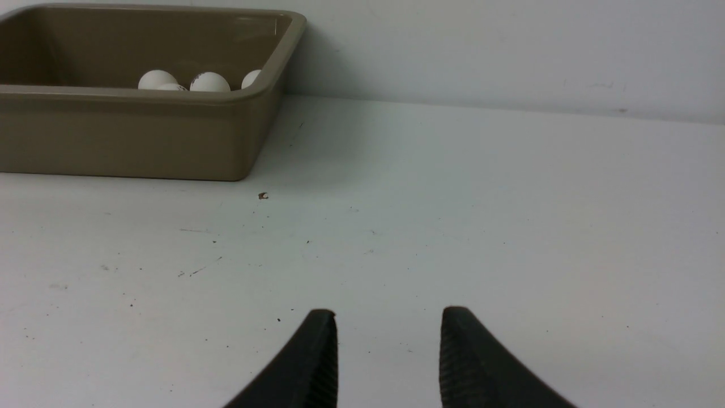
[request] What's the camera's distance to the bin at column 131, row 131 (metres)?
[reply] It's roughly 0.396 metres from the lens.
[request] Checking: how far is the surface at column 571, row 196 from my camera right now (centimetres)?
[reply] It's roughly 42.5 centimetres from the lens.
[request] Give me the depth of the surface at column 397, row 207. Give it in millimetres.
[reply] Around 413 millimetres.
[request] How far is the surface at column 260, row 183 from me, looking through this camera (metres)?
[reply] Maybe 0.441 metres.
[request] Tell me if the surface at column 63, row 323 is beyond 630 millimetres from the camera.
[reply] No.
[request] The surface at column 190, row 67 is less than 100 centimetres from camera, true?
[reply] Yes.
